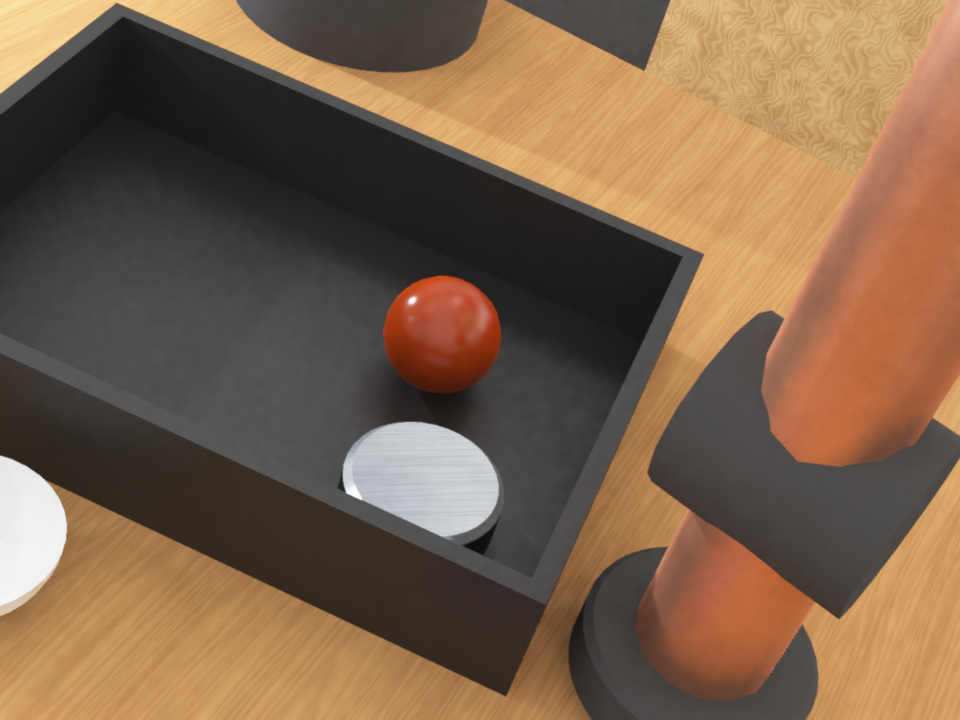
gripper aperture needed for the ball in mm? 64 mm.
how far the can near (427,480) from the ball near (442,334)
[mm] 92 mm.
Give me the depth of the ball. [mm] 830 mm.
Camera-to-can range in mm? 779 mm.
